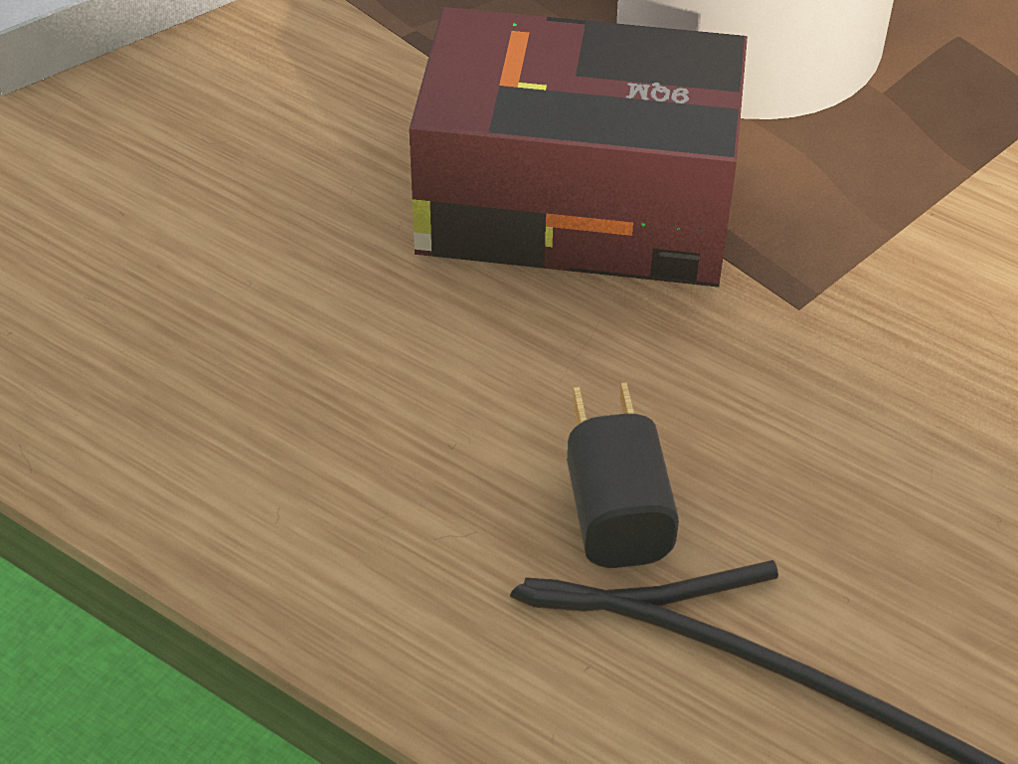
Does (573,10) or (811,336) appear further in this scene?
(573,10)

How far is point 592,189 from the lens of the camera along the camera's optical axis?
1.608 ft

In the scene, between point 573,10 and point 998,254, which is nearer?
point 998,254

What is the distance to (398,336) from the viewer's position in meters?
0.499

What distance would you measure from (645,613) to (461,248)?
13.4 cm

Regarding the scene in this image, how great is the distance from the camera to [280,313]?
505 millimetres

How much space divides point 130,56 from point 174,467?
17.5cm

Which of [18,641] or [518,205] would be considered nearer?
[518,205]

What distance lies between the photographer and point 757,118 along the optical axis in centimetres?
56.1

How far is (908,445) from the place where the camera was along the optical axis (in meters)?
0.475

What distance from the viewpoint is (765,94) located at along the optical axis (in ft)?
1.817

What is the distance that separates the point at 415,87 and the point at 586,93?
9.6 centimetres

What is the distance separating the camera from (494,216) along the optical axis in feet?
1.650

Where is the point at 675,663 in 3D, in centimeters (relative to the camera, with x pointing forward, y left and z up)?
(43.0, -4.0, -6.8)

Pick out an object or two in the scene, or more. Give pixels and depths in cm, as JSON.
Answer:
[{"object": "box", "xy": [577, 145], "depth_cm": 47.9}]

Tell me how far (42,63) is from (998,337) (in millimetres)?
309

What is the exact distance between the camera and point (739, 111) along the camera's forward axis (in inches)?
19.21

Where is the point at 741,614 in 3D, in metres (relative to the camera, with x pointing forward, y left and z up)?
(0.439, -0.058, -0.058)
